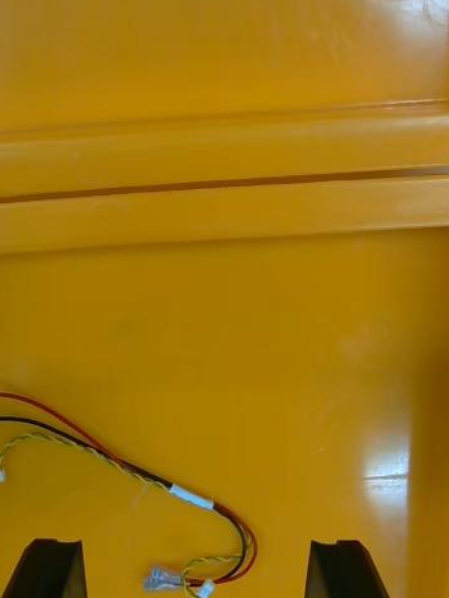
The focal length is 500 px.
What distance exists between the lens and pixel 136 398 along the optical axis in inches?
9.35

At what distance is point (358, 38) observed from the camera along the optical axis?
0.195 meters

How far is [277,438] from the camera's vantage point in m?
0.248

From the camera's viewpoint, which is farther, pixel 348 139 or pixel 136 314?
pixel 136 314

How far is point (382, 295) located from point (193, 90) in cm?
11.9

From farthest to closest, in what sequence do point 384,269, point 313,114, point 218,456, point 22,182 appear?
point 218,456 → point 384,269 → point 313,114 → point 22,182

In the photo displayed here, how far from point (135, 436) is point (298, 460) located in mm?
83

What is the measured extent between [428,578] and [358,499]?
71 mm

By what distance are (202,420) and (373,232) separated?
11.8 centimetres

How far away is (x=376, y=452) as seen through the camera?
9.96 inches

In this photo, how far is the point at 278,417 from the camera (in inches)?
9.61

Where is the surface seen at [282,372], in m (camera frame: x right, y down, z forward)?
(0.027, 0.035, 0.237)

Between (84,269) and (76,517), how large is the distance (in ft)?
0.444

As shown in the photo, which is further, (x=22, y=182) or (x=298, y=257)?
(x=298, y=257)

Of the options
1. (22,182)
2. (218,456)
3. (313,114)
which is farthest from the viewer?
(218,456)

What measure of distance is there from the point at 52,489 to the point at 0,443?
0.036m

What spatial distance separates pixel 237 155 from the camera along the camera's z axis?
14.5cm

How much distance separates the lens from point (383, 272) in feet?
0.736

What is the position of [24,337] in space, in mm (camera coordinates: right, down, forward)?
(-92, 18, 225)

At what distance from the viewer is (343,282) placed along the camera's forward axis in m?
0.225

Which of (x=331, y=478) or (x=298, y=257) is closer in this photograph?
(x=298, y=257)

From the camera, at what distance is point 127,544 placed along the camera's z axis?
10.39 inches

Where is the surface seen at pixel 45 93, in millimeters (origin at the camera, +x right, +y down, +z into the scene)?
(-71, -81, 195)
